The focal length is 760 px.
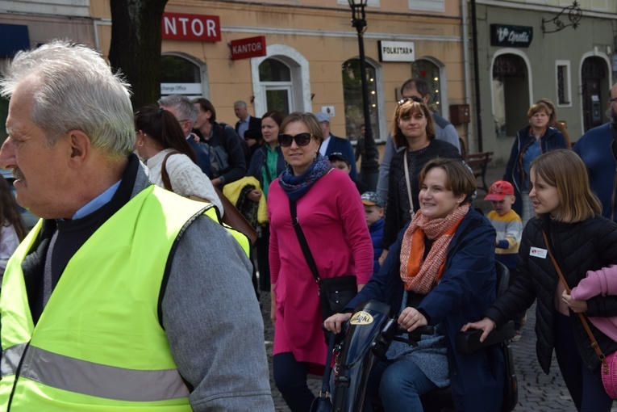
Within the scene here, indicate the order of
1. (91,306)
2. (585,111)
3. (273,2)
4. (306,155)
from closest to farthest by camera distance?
(91,306) → (306,155) → (273,2) → (585,111)

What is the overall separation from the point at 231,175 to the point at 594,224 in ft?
13.8

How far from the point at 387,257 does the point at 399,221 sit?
1.31m

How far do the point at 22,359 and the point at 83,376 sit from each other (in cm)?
16

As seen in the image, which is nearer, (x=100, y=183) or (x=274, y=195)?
(x=100, y=183)

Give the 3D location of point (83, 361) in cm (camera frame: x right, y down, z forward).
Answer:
(-46, 32, 158)

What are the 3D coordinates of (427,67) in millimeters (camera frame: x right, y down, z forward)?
(3242, -3783, 20891)

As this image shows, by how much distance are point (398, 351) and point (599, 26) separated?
85.1ft

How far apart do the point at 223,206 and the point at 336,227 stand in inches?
41.3

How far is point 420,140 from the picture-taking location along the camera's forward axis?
507 cm

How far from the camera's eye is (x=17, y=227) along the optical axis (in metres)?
4.29

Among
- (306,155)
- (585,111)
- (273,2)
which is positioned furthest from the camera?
(585,111)

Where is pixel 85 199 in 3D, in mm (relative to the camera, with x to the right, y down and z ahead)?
(-509, -14, 1748)

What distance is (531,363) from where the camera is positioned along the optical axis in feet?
18.8

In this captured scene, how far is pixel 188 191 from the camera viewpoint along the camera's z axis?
4.26 metres

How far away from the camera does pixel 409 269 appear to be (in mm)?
3619

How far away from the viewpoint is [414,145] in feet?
16.7

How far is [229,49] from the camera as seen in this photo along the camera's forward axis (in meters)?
15.5

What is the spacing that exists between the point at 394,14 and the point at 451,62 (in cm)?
274

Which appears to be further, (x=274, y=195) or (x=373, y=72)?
(x=373, y=72)

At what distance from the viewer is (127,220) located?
1.64 meters

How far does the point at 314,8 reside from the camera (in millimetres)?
17203

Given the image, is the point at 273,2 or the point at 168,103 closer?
the point at 168,103
